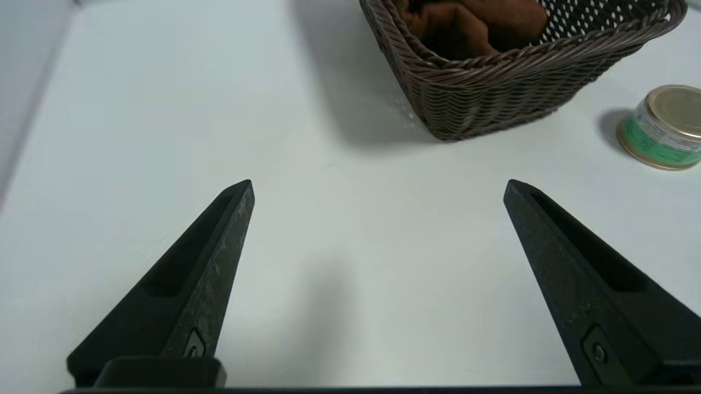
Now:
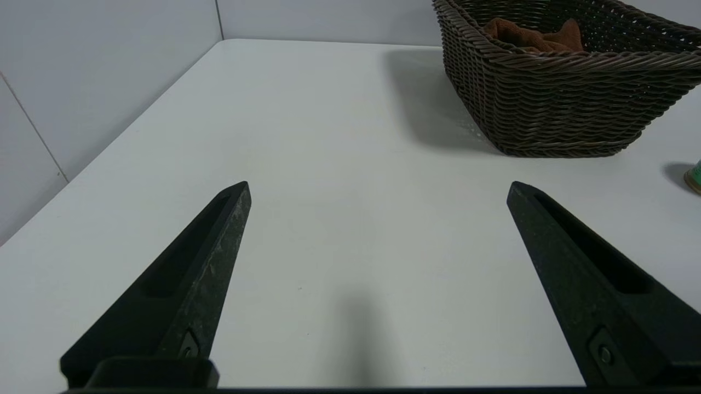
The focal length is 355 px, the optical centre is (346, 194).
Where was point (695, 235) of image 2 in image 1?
[620, 209]
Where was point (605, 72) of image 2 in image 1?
[537, 72]
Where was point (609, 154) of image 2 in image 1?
[545, 116]
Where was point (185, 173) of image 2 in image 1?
[103, 258]
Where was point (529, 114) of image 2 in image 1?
[461, 112]
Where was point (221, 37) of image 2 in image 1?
[77, 4]
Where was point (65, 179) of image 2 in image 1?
out of view
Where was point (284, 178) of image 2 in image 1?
hidden
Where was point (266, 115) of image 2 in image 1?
[171, 141]
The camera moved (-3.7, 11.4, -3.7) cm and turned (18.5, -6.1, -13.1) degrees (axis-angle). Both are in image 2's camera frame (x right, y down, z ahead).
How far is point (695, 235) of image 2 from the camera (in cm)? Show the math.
In image 1: (620, 209)
Lens distortion: small
With the camera's turn undone = (620, 209) rotated by (-18.5, 6.1, 13.1) degrees = (693, 420)
Parallax in y = 420 - 235 = 185 px
Pixels from centre = 420 - 194 = 226 px
Depth = (focal length * move down - pixels from centre * move ahead) / parallax = (355 * 11.4 - 226 * (-3.7)) / 185 = (4047 - (-836.2)) / 185 = 4883.2 / 185 = 26.4 cm
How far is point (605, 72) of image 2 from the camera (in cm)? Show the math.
In image 1: (537, 72)
Lens distortion: small
With the camera's turn undone = (537, 72) rotated by (-18.5, 6.1, 13.1) degrees = (591, 238)
Parallax in y = 238 - 72 = 166 px
Pixels from centre = 238 - 194 = 44 px
Depth = (focal length * move down - pixels from centre * move ahead) / parallax = (355 * 11.4 - 44 * (-3.7)) / 166 = (4047 - (-162.8)) / 166 = 4209.8 / 166 = 25.4 cm
